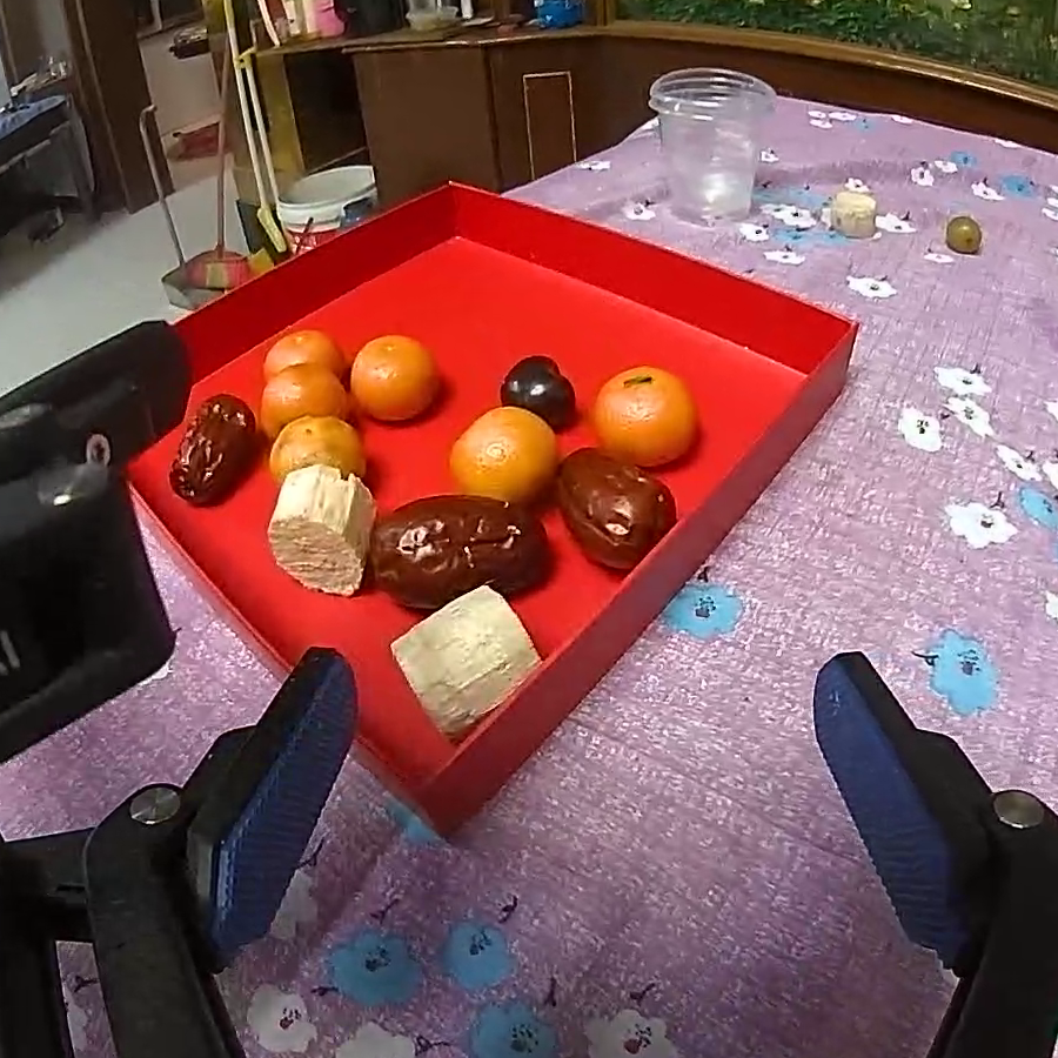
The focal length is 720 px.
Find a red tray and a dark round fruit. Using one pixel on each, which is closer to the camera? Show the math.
Red tray: pixel (491, 281), depth ~ 35.4 cm
Dark round fruit: pixel (531, 382), depth ~ 26.0 cm
Comparison: 26.0 < 35.4
Answer: dark round fruit
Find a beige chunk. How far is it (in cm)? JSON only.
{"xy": [315, 531], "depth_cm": 20.1}
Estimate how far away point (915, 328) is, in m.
0.329
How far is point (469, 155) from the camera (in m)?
1.494
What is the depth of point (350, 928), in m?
0.141
